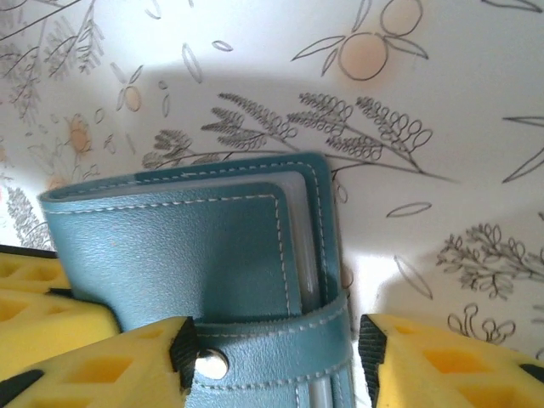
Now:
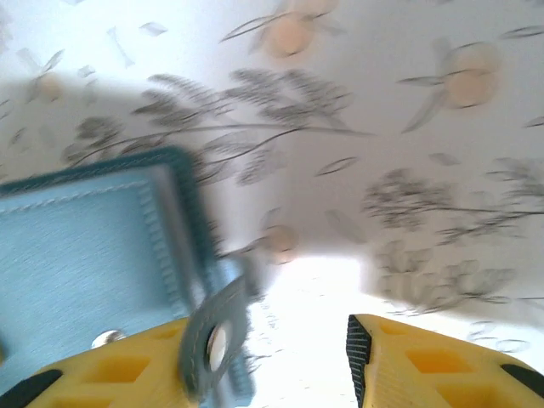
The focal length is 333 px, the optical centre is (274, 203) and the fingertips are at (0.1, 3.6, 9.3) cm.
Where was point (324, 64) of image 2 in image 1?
[399, 93]
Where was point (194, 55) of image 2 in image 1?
[259, 75]
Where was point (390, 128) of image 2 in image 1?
[480, 176]
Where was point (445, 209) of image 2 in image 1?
[541, 281]
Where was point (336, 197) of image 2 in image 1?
[406, 244]
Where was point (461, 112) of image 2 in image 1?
out of view
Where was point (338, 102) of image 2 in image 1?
[414, 139]
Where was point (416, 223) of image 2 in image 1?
[501, 291]
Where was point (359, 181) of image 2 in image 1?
[436, 230]
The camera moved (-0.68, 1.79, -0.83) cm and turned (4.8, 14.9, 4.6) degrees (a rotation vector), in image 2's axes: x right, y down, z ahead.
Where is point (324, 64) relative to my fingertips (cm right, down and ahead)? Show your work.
In image 1: (399, 93)
Lens distortion: small
Without the rotation = (399, 93) rotated by (-4.8, -14.9, -4.6) degrees = (298, 123)
Disparity in y = 123 - 64 = 59 px
Pixels from centre = 123 - 203 = -80 px
Depth = (focal length * move down - pixels from centre * move ahead) / disparity = (333 * 1.79 - (-80) * (-0.83)) / 59 = (596.07 - 66.4) / 59 = 529.67 / 59 = 9.0 cm
Right of the camera = (x - centre x) * depth / focal length = (324 - 274) * 9.0 / 333 = 1.4 cm
Down from the camera = (y - centre y) * depth / focal length = (64 - 203) * 9.0 / 333 = -3.8 cm
From the fingertips = (right, down, depth) - fingertips = (1.4, -3.8, 9.0) - (0.1, 3.6, 9.3) = (1.3, -7.4, -0.3) cm
Is that point where the fingertips would close? no
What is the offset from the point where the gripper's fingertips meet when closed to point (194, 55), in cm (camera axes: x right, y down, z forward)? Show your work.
In image 1: (259, 75)
Lens distortion: small
Without the rotation = (259, 75) rotated by (-4.8, -14.9, -4.6) degrees = (161, 106)
Disparity in y = 106 - 55 = 51 px
Pixels from centre = 106 - 203 = -97 px
Depth = (focal length * move down - pixels from centre * move ahead) / disparity = (333 * 1.79 - (-97) * (-0.83)) / 51 = (596.07 - 80.51) / 51 = 515.56 / 51 = 10.1 cm
Right of the camera = (x - centre x) * depth / focal length = (194 - 274) * 10.1 / 333 = -2.4 cm
Down from the camera = (y - centre y) * depth / focal length = (55 - 203) * 10.1 / 333 = -4.5 cm
From the fingertips = (right, down, depth) - fingertips = (-2.4, -4.5, 10.1) - (0.1, 3.6, 9.3) = (-2.5, -8.1, 0.8) cm
Is that point where the fingertips would close? no
